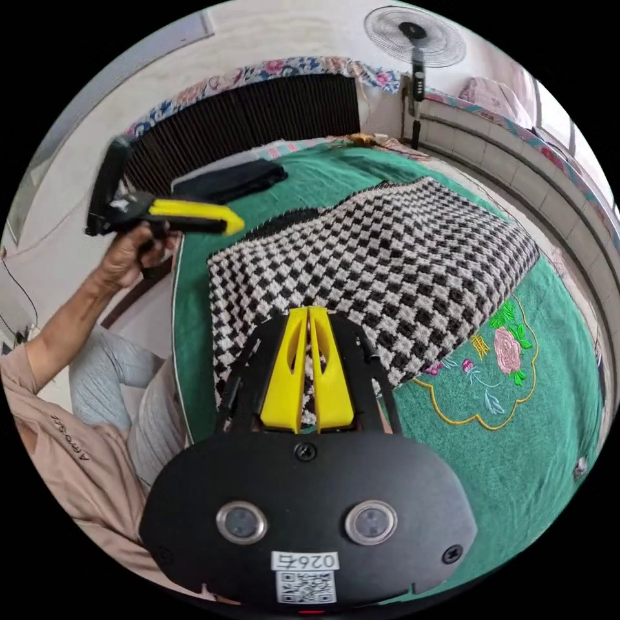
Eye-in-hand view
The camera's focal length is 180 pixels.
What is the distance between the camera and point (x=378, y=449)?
4.4 cm

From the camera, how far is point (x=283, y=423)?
6.0 cm

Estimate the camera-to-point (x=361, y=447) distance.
4.5 cm

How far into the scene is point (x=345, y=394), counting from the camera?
6.9 cm

